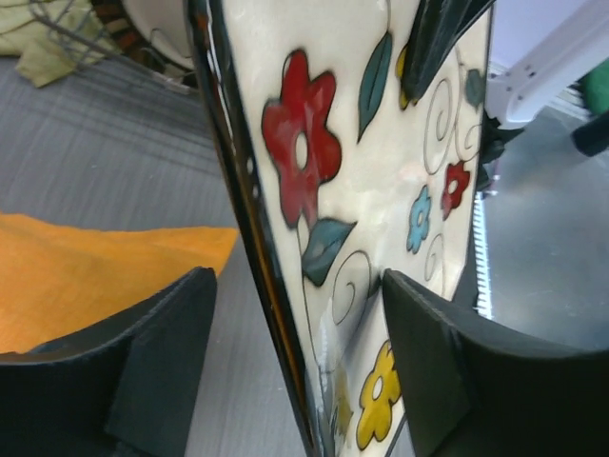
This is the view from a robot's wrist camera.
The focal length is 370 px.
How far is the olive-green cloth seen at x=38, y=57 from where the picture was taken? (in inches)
16.9 in.
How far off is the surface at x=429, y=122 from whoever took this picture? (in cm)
16.4 cm.
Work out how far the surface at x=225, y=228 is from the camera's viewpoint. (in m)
0.456 m.
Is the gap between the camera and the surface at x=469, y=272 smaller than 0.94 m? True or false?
True.
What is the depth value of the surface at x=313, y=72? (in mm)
79 mm.
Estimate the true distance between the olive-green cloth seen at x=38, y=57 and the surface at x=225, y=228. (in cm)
29.3 cm.
